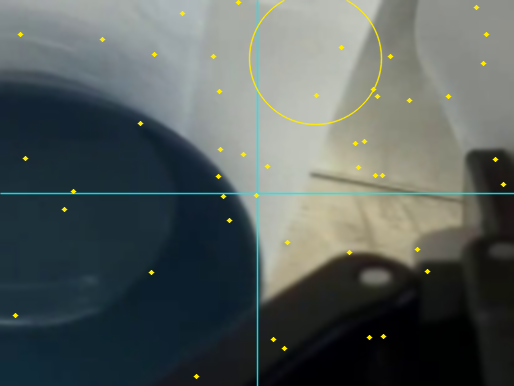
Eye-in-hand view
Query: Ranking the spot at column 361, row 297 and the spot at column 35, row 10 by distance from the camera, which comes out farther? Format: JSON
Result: {"value": "spot at column 35, row 10"}
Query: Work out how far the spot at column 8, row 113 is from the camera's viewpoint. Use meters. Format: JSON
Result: {"value_m": 0.347}
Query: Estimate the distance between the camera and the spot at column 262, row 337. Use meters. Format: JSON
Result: {"value_m": 0.111}
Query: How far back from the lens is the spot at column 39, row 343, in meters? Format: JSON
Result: {"value_m": 0.402}
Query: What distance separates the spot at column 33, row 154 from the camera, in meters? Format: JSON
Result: {"value_m": 0.360}
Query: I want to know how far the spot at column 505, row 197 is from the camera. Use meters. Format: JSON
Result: {"value_m": 0.144}
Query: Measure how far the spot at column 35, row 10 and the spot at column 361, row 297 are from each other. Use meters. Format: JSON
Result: {"value_m": 0.244}
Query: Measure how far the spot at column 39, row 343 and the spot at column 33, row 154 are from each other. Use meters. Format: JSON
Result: {"value_m": 0.087}
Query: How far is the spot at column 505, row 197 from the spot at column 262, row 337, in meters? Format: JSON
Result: {"value_m": 0.053}
